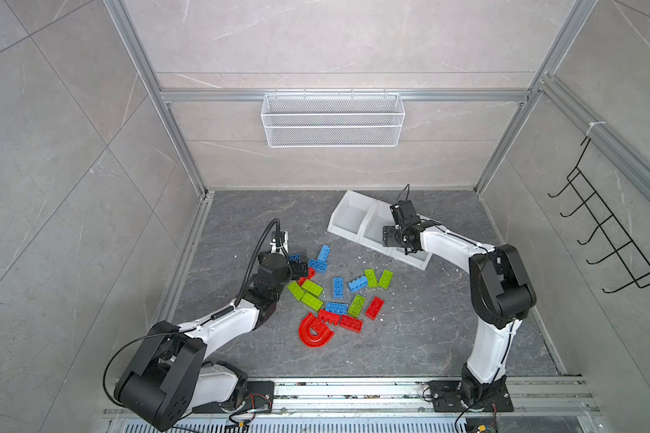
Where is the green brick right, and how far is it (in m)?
(354, 309), 0.882 m
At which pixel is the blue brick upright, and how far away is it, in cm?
(323, 255), 99.2 cm
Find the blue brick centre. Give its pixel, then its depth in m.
(338, 286), 0.929 m
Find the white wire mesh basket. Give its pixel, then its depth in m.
(378, 124), 0.899 m
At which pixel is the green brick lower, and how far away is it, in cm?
(311, 300), 90.5 cm
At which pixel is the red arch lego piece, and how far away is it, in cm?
(324, 333), 84.8 cm
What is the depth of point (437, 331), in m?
0.865
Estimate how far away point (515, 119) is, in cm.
100.4
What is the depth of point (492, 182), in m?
1.212
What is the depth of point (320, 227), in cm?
111.1
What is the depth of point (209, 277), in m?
0.975
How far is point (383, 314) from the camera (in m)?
0.896
